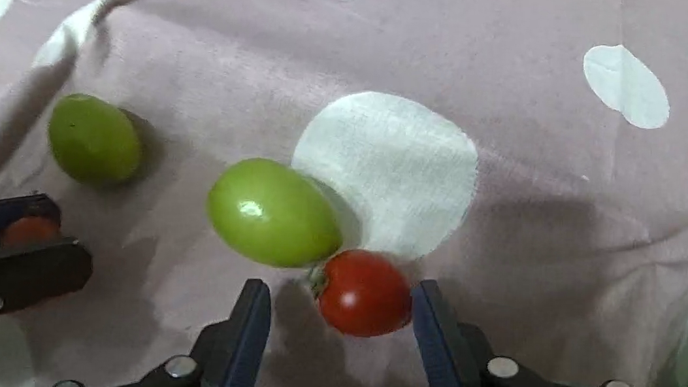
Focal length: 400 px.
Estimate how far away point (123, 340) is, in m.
0.12
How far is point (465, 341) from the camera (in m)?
0.09
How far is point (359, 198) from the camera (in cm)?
14.7
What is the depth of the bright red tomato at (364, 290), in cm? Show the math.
Real size ≈ 2.7 cm
Edge pixels: (364, 250), (364, 336)
Apparent size = 336 − 250 = 86 px
Distance = focal length × real size / apparent size = 400 × 2.7 / 86 = 12.6 cm
